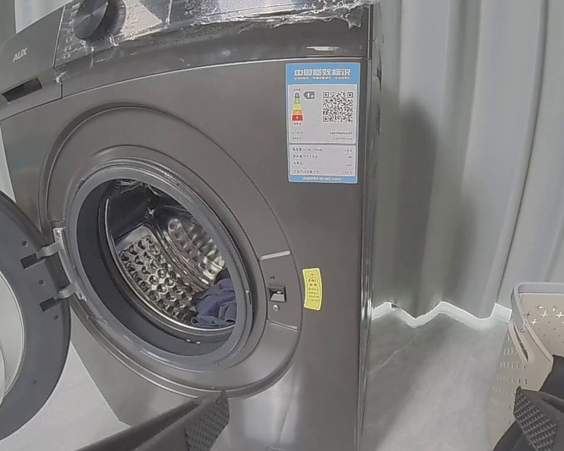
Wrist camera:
Input: How far does the camera sit from the spot at pixel <278, 189>?
Output: Approximately 0.310 m.
Input: The drum at <174, 260> — depth? (Use 'n/a' if it's out of view.)
Output: Its depth is about 0.780 m.
Input: Distance of the spot at pixel <88, 288> from the lens?
Output: Estimated at 0.490 m.
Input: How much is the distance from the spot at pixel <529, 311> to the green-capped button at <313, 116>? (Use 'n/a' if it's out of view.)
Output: n/a
